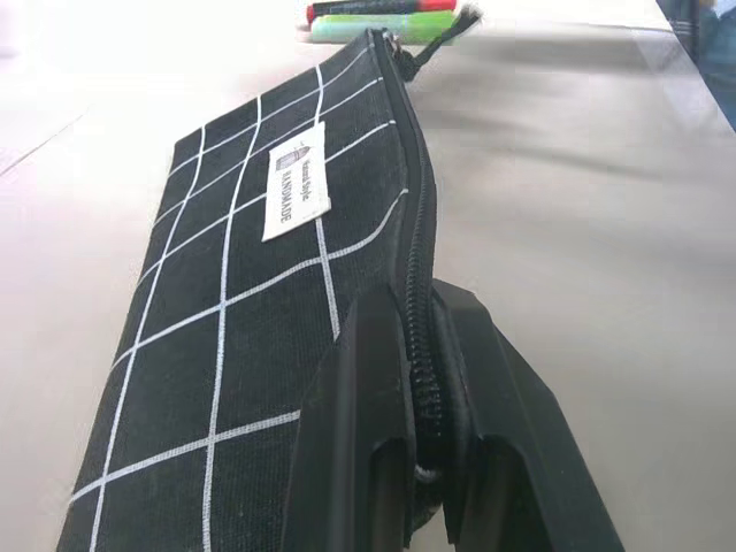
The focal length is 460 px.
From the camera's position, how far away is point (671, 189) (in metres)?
0.22

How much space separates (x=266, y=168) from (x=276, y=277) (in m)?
0.06

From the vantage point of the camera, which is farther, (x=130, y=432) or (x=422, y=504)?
(x=130, y=432)

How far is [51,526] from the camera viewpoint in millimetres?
145

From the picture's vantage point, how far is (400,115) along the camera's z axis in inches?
5.53

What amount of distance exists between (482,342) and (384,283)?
2.0 cm

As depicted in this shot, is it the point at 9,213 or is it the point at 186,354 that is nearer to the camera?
the point at 186,354

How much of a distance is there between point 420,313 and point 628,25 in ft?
1.26

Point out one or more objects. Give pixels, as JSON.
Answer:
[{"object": "red marker", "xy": [380, 8]}]

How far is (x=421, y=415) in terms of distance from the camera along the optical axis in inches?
2.58

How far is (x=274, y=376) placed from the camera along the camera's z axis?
117 mm

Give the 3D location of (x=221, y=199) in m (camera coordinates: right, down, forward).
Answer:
(-0.062, -0.033, 0.191)

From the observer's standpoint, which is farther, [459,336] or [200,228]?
[200,228]

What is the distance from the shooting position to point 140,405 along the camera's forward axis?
5.52 inches

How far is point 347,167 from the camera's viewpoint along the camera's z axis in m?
0.14

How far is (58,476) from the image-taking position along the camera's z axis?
15.8 cm

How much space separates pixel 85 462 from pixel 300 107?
160 millimetres

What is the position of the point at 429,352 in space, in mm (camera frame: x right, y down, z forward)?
(9, 12, 70)
